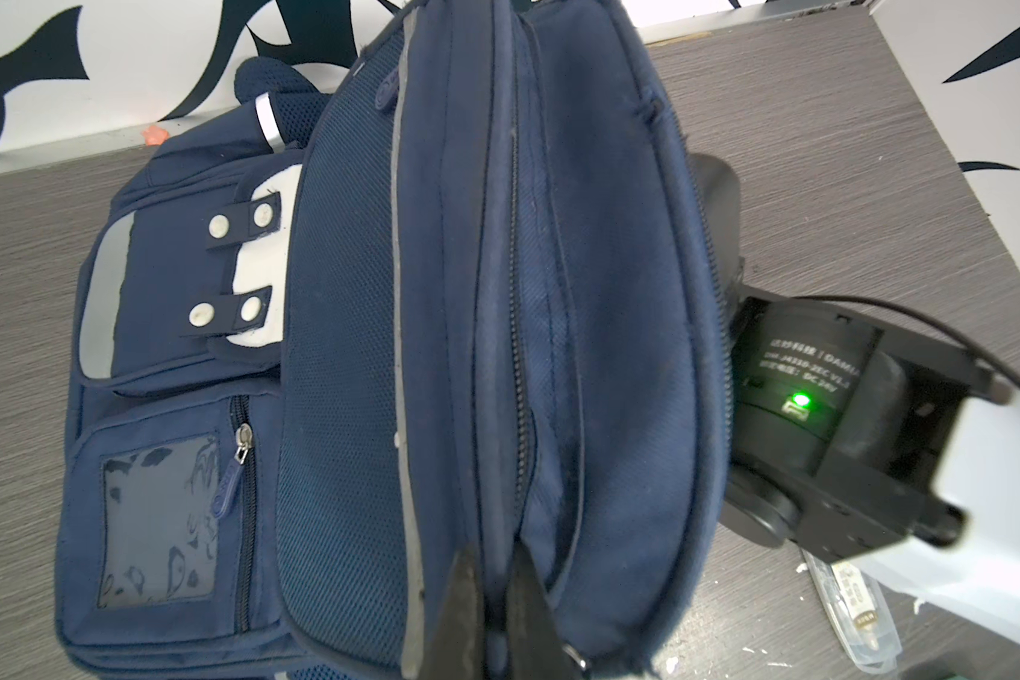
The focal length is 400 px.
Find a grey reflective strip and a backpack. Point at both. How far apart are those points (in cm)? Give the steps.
Grey reflective strip: pixel (99, 312), depth ≈ 28.0 cm
Backpack: pixel (465, 261), depth ≈ 9.2 cm
Gap in the image plane ≈ 26.3 cm
Depth gap = 28.0 − 9.2 = 18.8 cm
Straight-line distance = √(gap in the image plane² + depth gap²) = √(26.3² + 18.8²) = 32.3 cm
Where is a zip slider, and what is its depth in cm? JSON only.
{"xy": [244, 437], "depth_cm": 25.2}
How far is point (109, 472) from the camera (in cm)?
26.5
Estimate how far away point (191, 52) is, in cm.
35.1
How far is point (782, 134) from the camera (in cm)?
44.7
